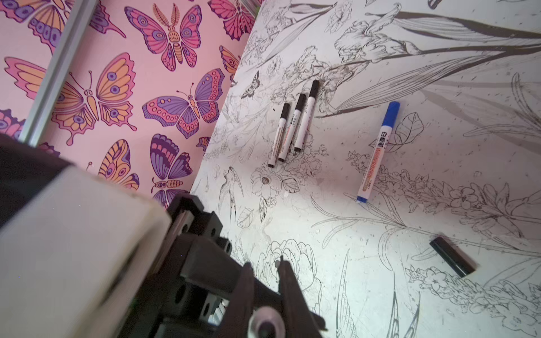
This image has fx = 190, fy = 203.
Question: Of the right or left border of the picture, which does the loose black cap seen at [452, 260] sit nearer to?
Answer: Right

Question: If this photo were printed on thin paper and viewed from the back against a light, which side would the loose black cap seen at [452, 260] be on, right or left?
Answer: Left

